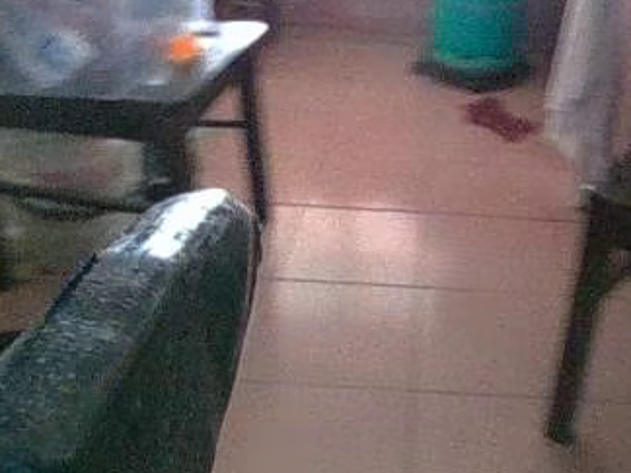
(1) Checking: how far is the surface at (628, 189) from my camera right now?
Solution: 92.3cm.
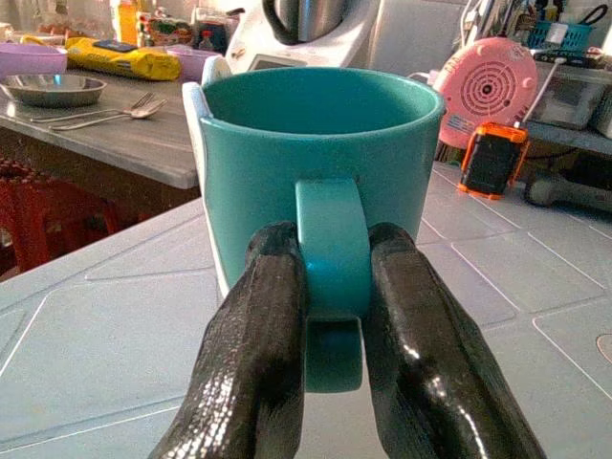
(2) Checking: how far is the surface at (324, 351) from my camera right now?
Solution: 8.9cm.
